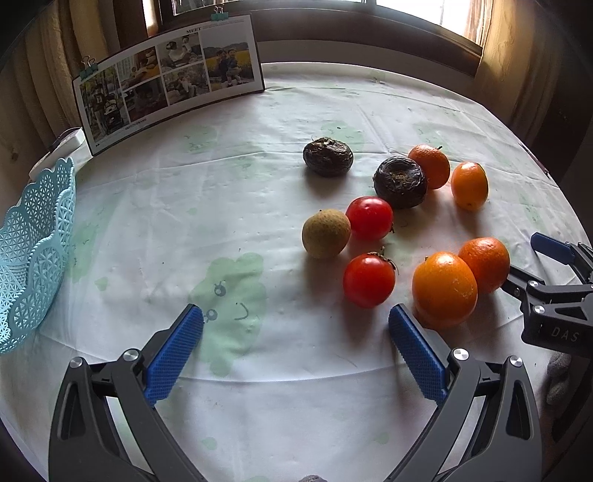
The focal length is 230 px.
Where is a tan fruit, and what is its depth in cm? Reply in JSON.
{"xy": [326, 231], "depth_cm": 11.0}
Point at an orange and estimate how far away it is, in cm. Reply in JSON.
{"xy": [443, 283], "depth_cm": 8.7}
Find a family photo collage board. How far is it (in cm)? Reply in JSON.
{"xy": [184, 69], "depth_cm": 22.6}
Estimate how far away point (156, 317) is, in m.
0.10
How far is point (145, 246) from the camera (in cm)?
12.4
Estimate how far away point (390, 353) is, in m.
0.09
